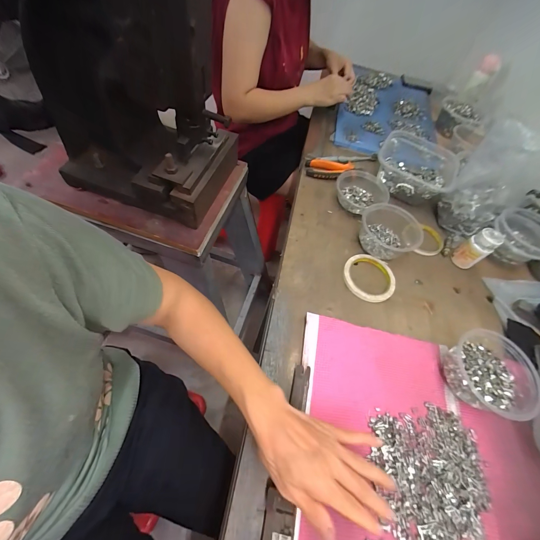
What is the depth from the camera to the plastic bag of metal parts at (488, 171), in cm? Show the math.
Opposite edges: (528, 128), (457, 234)
Real span across the line of sight ≈ 25.8 cm
Span in pixels = √((528 − 457)² + (234 − 128)²) = 128 px
Focal length ≈ 270 px
Distance from the camera = focal length × real span ÷ span in pixels = 270 × 25.8 ÷ 128 = 54.4 cm
